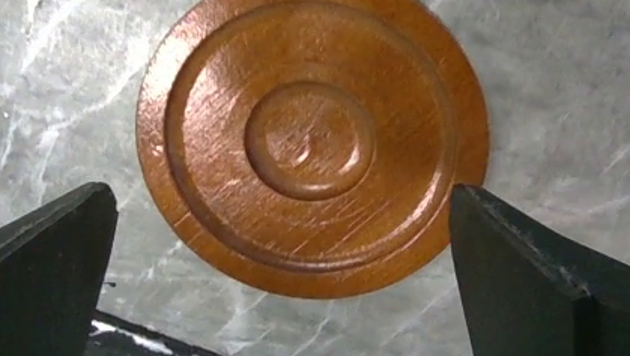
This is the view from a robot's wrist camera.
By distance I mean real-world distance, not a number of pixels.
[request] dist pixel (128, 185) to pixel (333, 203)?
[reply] The distance is about 7.2 centimetres.
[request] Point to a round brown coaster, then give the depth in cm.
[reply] (313, 128), 20.5 centimetres
